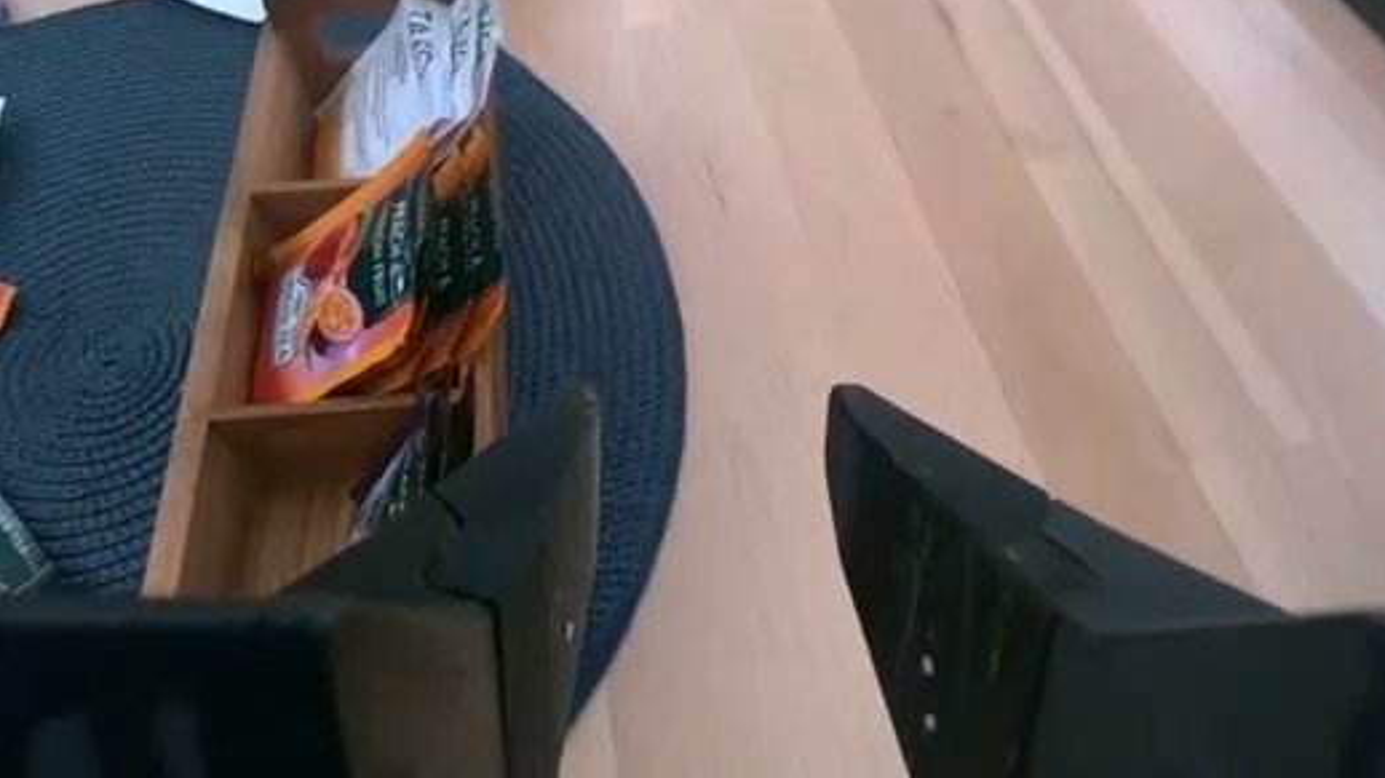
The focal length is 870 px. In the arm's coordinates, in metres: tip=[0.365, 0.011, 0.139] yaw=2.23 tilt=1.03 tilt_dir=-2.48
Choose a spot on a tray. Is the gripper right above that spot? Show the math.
Tray: pixel (260, 389)
Where the gripper would land: (685, 715)
Offset right in the image ~ -0.118 m
Offset up in the image ~ 0.075 m
Image right, in the arm's axes = (cos(yaw), sin(yaw)) = (cos(2.23), sin(2.23)) = (-0.612, 0.790)
Image up, in the arm's axes = (-sin(yaw), cos(yaw)) = (-0.790, -0.612)
Move = offset right * image right + offset up * image up = -0.118 * (-0.612, 0.790) + 0.075 * (-0.790, -0.612) = (0.013, -0.139) m
Goal = tip + move = (0.365, 0.011) + (0.013, -0.139) = (0.378, -0.128) m
Length of the move = sqrt(0.013**2 + (-0.139)**2) = 0.140 m
Lined up (within 0.02 m)? 0.140 >= 0.02, so no
